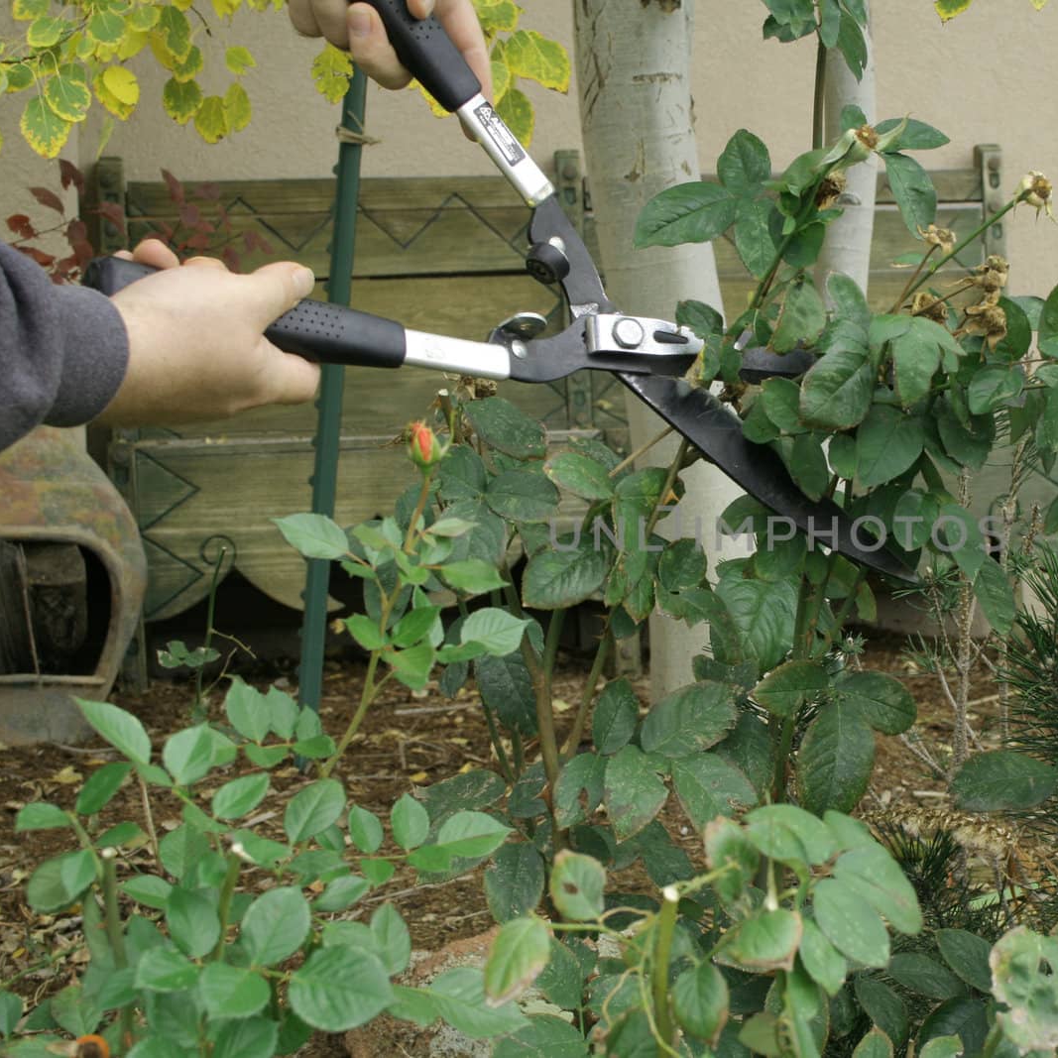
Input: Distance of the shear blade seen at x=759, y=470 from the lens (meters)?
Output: It's roughly 1.14 metres from the lens.
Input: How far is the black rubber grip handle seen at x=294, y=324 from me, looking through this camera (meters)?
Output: Its depth is about 1.11 metres.
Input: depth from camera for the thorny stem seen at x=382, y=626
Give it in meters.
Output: I'd say 0.99 metres.
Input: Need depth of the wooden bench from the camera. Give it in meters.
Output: I'd say 2.53 metres.
